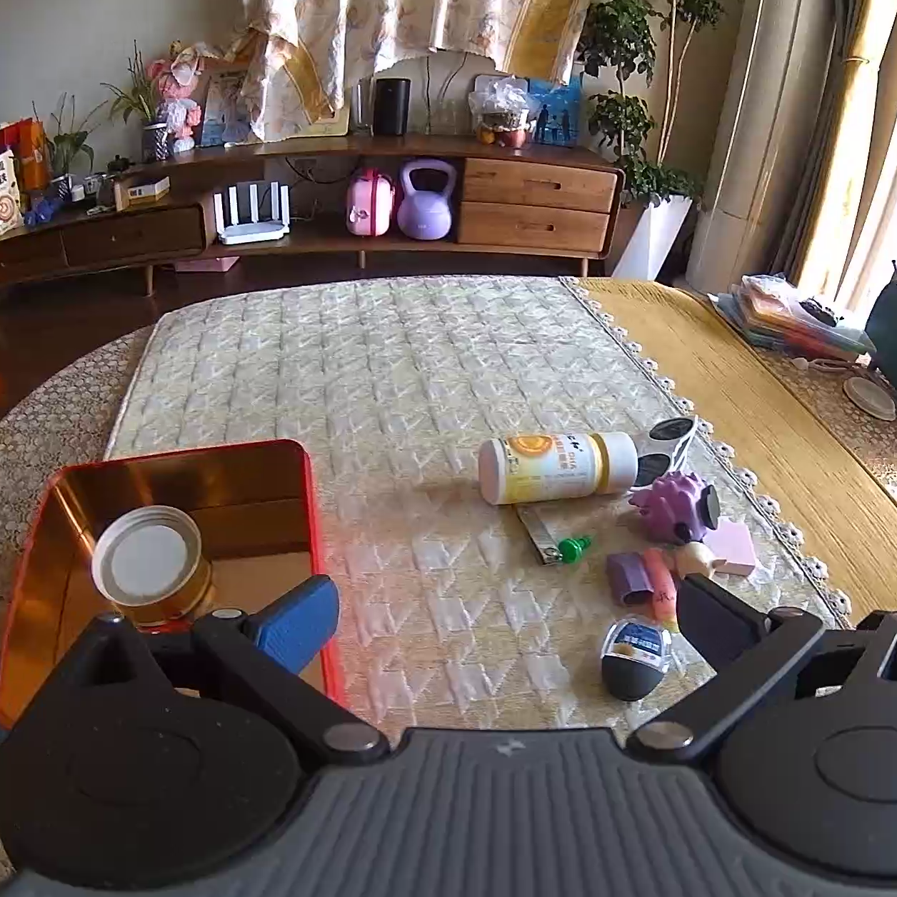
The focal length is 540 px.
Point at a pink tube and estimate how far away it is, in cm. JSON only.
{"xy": [658, 573], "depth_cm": 32.1}
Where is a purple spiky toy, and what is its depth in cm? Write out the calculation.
Position in the image: (678, 505)
Edges: (645, 528), (715, 488)
Size in pixels = √((715 − 645)² + (528 − 488)²) = 81 px
True size ≈ 5.4 cm
Depth = focal length × true size ÷ size in pixels = 540 × 5.4 ÷ 81 = 36.0 cm
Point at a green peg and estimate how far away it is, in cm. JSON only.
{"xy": [571, 548], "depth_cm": 33.3}
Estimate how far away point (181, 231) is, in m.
1.38
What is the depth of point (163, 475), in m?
0.29
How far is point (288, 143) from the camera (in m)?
1.43
